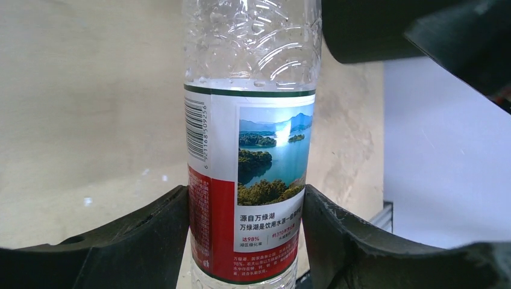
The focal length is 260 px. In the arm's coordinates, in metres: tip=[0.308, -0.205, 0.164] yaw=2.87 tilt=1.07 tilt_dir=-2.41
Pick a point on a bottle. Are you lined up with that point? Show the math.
Bottle: at (254, 38)
Where the gripper would land if lowered vertically: (142, 169)
Error right in the image ≈ -0.028 m, ignoring height (the point only appears right of the landing spot because of the viewpoint)
Error up in the image ≈ 0.068 m
Image right, in the arm's axes = (cos(yaw), sin(yaw)) = (cos(2.87), sin(2.87)) = (-0.963, 0.268)
Image up, in the arm's axes = (-sin(yaw), cos(yaw)) = (-0.268, -0.963)
Move = error right * image right + error up * image up = -0.028 * (-0.963, 0.268) + 0.068 * (-0.268, -0.963) = (0.009, -0.073) m
Goal = tip + move = (0.308, -0.205) + (0.009, -0.073) = (0.317, -0.278) m
Length of the move = sqrt(0.009^2 + (-0.073)^2) = 0.074 m
Lined up (within 0.02 m)? 0.074 >= 0.02, so no
